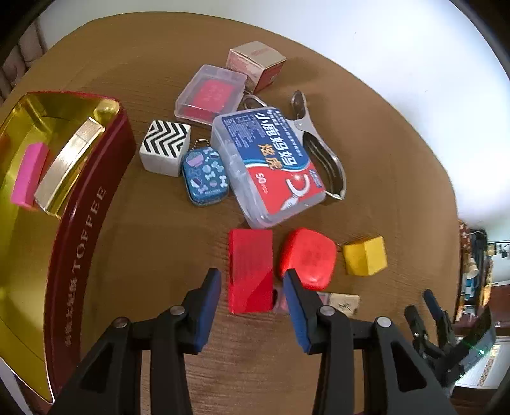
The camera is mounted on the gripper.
Suppose the image is mirrored top-to-bottom; is the yellow cube at pixel (365, 255) then positioned lower in it than the metal clip at pixel (319, 150)?
a: yes
b: no

b

Would the red rectangular block at pixel (250, 271) have to shift right in the image to move horizontally toward the zigzag cube at pixel (166, 147)?
a: yes
b: no

b

Would panning the wrist camera slightly right bring the yellow cube at pixel (365, 255) nearer the image centre?
a: yes
b: no

a

